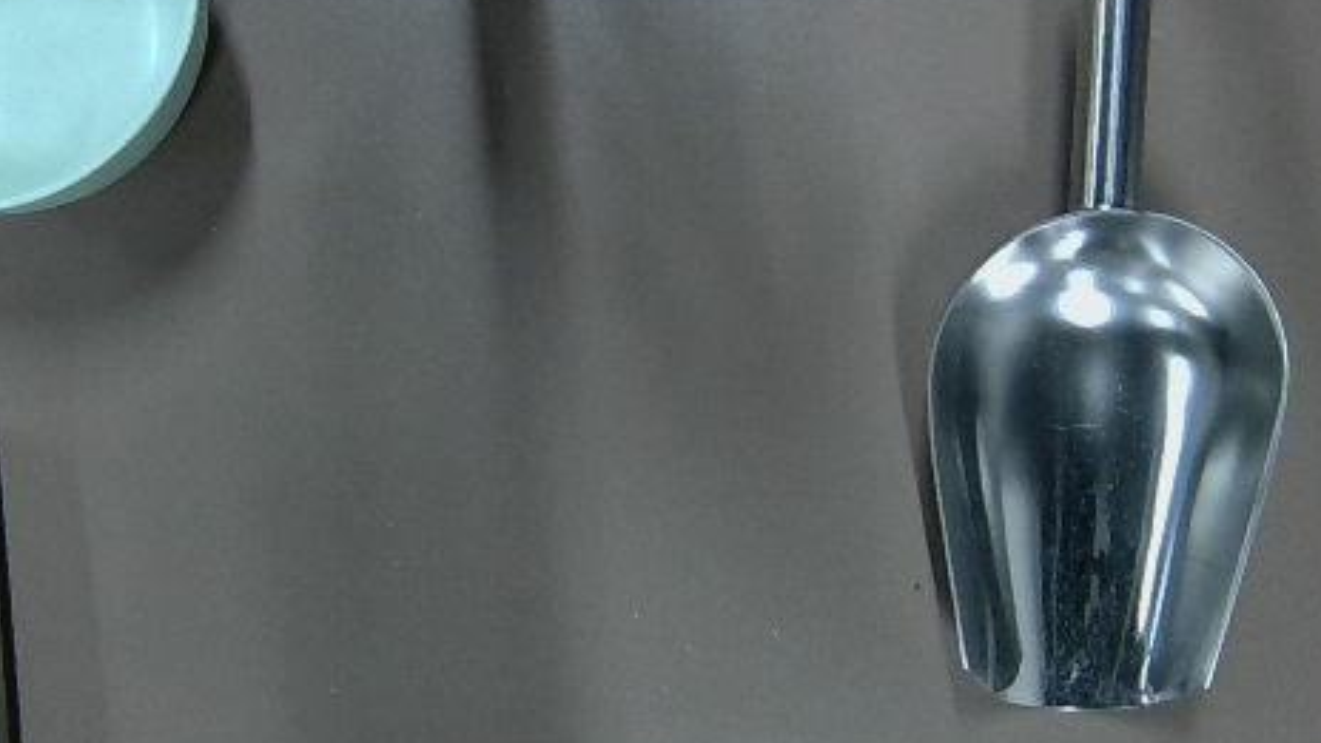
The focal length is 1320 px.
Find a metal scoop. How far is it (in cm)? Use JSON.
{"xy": [1108, 380], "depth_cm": 37.0}
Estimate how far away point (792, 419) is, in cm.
41.0
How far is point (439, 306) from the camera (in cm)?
42.6
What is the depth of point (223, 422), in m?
0.428
